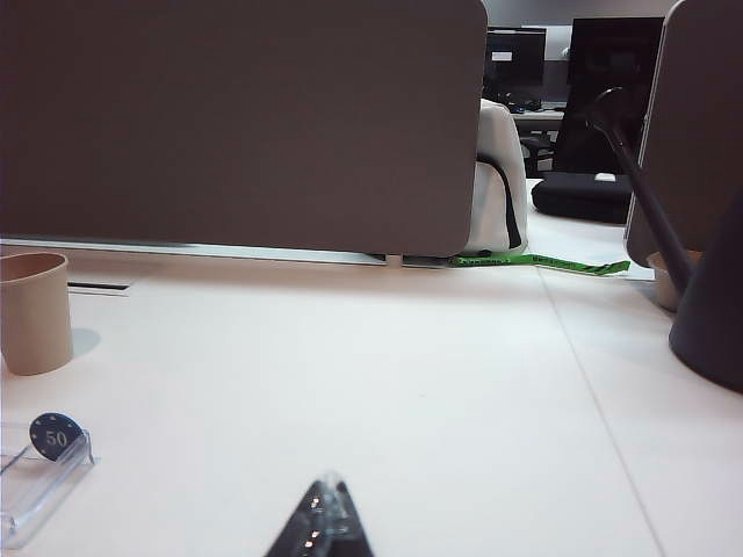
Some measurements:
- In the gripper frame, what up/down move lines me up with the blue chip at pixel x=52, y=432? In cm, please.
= down 19.1
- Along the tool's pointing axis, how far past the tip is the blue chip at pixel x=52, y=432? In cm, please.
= 18.0
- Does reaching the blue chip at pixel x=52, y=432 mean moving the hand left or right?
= left
